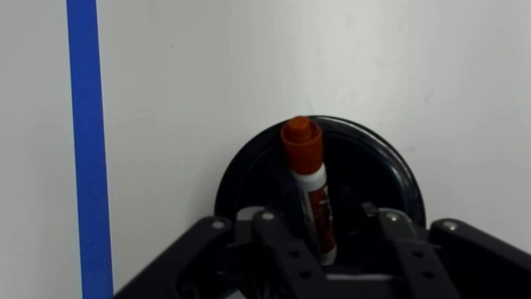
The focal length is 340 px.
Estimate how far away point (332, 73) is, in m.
0.262
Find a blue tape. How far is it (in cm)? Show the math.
Position in the image: (96, 205)
Endpoints: (75, 160), (105, 158)
Span in the image = √((105 − 75)² + (160 − 158)²) = 30 px
True span ≈ 2.3 cm
Distance from the camera = focal length × true span ÷ span in the image = 340 × 2.3 ÷ 30 = 26.1 cm
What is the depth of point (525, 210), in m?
0.251
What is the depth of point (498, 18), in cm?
26.0
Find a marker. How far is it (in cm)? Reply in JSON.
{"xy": [302, 134], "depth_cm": 15.0}
